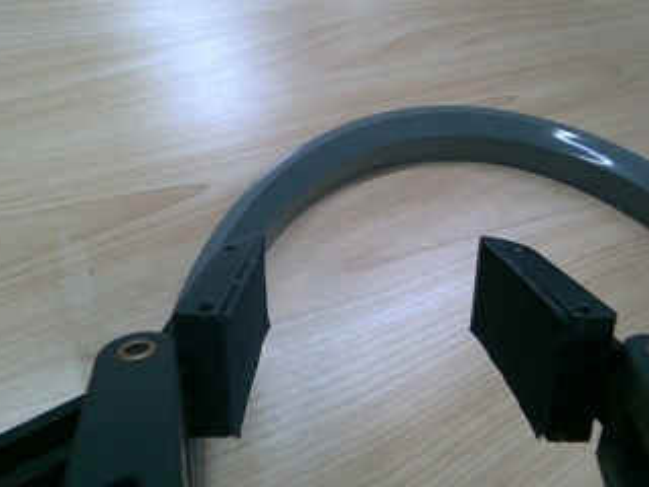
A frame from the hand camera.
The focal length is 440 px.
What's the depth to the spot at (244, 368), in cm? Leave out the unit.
8.0
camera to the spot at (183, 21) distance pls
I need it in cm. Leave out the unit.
22.9
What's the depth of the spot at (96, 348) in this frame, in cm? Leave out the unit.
13.5
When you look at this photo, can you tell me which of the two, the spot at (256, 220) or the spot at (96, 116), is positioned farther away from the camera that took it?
spot at (96, 116)
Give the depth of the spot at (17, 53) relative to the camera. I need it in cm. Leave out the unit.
19.7
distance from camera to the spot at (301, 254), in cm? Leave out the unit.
16.4
